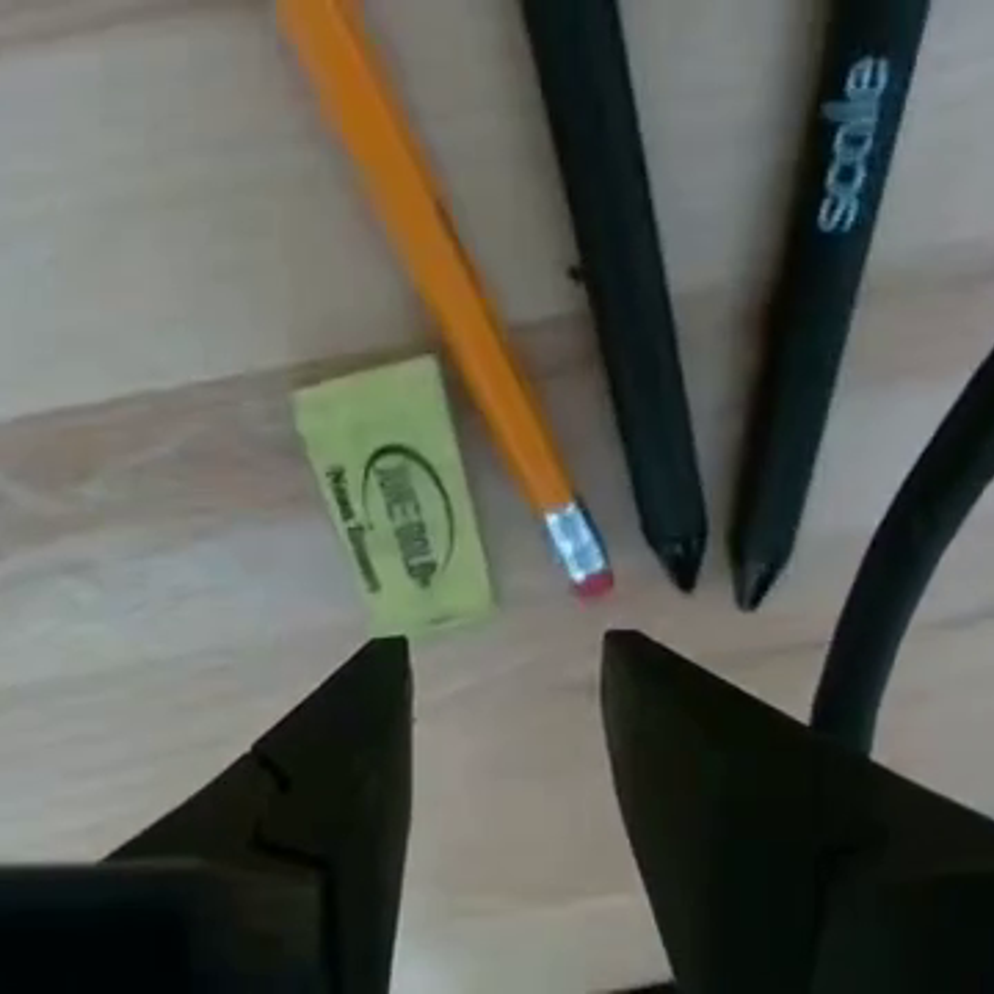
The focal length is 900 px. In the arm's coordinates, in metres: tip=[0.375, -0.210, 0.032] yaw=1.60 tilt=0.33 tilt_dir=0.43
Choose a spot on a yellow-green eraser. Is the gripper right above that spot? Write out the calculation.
Yellow-green eraser: at (393, 498)
Spot straight below the gripper: (465, 541)
Error right in the image ~ -0.010 m
Error up in the image ~ 0.008 m
Image right, in the arm's axes = (cos(yaw), sin(yaw)) = (cos(1.60), sin(1.60)) = (-0.029, 1.000)
Image up, in the arm's axes = (-sin(yaw), cos(yaw)) = (-1.000, -0.029)
Move = error right * image right + error up * image up = -0.010 * (-0.029, 1.000) + 0.008 * (-1.000, -0.029) = (-0.008, -0.010) m
Target = tip + move = (0.375, -0.210) + (-0.008, -0.010) = (0.367, -0.220) m
Length of the move = sqrt((-0.008)**2 + (-0.010)**2) = 0.013 m
Lined up (within 0.02 m)? 0.013 < 0.02, so yes
